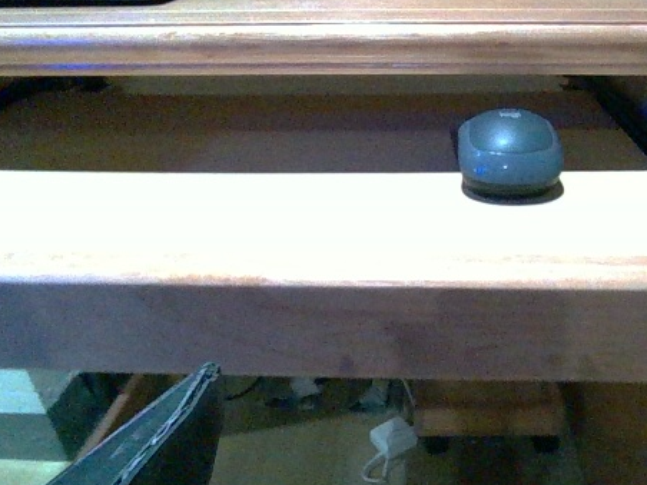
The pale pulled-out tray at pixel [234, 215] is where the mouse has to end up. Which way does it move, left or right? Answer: left
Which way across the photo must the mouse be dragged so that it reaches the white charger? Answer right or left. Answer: left
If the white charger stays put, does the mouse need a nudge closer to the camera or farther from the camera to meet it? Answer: farther
